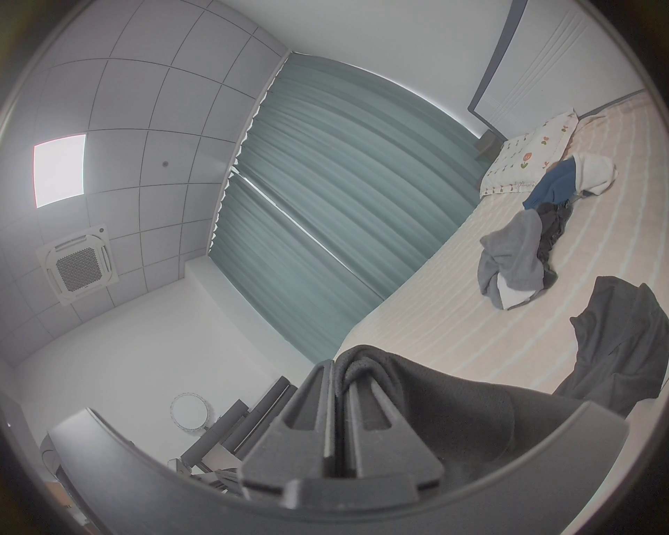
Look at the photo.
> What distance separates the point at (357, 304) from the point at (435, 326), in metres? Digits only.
1.40
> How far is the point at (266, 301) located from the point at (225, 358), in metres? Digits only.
1.04
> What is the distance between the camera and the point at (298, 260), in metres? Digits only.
2.07
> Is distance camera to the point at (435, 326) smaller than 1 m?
Yes.
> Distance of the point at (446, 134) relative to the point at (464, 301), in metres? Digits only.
1.46
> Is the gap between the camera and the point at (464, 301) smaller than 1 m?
Yes.
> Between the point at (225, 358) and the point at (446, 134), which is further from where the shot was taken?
point at (225, 358)
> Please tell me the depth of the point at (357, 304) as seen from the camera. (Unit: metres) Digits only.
1.94
